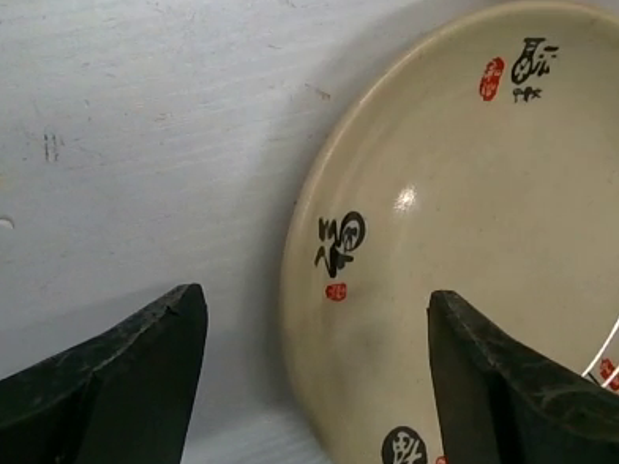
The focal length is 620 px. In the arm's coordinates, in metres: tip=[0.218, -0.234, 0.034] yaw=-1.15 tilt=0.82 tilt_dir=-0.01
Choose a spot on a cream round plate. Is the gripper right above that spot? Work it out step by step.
Cream round plate: at (528, 168)
Going straight down, the gripper lands at: (296, 292)
Gap right in the image ≈ 0.076 m
Gap up in the image ≈ 0.030 m
Image right, in the arm's axes = (cos(yaw), sin(yaw)) = (cos(-1.15), sin(-1.15)) = (0.408, -0.913)
Image up, in the arm's axes = (-sin(yaw), cos(yaw)) = (0.913, 0.408)
Move = gap right × image right + gap up × image up = 0.076 × (0.408, -0.913) + 0.030 × (0.913, 0.408) = (0.058, -0.057) m
New position = tip + move = (0.218, -0.234) + (0.058, -0.057) = (0.276, -0.291) m
Distance to move = √(0.058² + (-0.057)²) = 0.081 m
Lined up (within 0.02 m)? 0.081 ≥ 0.02, so no
